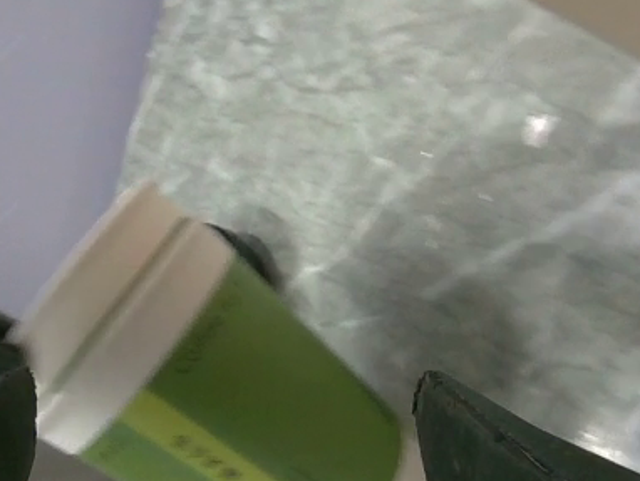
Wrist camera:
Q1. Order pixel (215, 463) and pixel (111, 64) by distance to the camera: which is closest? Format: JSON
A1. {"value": "pixel (215, 463)"}

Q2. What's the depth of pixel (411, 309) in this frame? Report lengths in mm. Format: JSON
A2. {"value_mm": 251}

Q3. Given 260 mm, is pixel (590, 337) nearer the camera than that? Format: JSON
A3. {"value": true}

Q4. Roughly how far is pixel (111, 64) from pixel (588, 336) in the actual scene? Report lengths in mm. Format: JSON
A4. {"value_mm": 399}

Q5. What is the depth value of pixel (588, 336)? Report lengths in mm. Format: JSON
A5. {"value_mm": 198}

